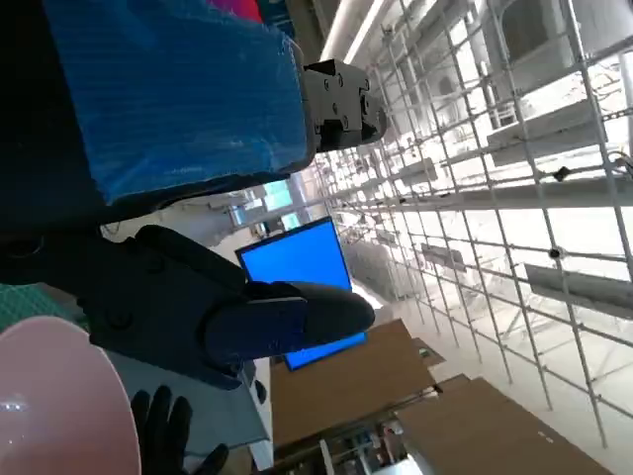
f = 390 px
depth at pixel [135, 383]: 105 cm.
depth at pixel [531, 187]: 305 cm.
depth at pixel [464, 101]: 360 cm.
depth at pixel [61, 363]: 32 cm.
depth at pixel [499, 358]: 425 cm.
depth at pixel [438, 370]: 440 cm.
